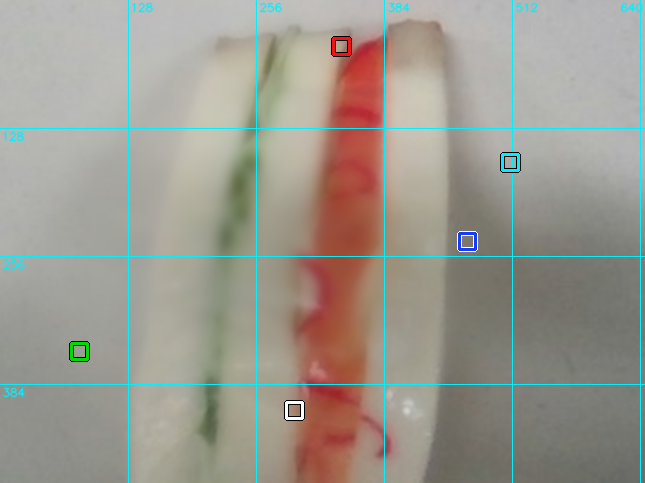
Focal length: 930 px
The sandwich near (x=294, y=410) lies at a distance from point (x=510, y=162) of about 3.5 inches.
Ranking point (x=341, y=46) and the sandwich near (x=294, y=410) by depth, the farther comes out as point (x=341, y=46).
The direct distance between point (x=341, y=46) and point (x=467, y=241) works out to 1.9 inches.
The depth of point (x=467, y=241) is 7.8 inches.
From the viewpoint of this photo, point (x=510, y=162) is 7.7 inches away.
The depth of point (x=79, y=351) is 8.5 inches.
